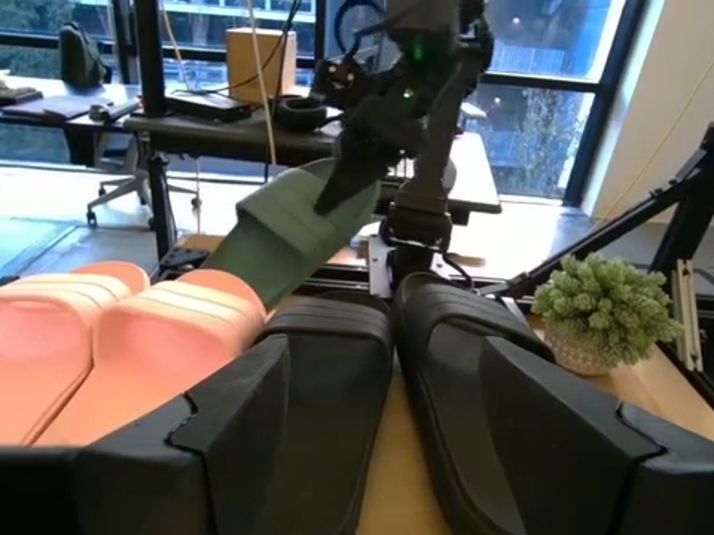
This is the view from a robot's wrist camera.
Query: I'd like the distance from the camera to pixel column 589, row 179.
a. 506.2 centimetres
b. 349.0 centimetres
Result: b
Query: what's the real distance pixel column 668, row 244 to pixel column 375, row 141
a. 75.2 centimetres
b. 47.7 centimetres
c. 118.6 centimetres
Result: b
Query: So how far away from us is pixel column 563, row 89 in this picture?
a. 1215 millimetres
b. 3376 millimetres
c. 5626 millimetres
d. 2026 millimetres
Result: b
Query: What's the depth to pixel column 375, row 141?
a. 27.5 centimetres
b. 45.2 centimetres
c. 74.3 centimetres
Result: b
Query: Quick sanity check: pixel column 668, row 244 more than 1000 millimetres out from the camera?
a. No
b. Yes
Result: a
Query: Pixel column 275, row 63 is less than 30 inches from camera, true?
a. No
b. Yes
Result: a
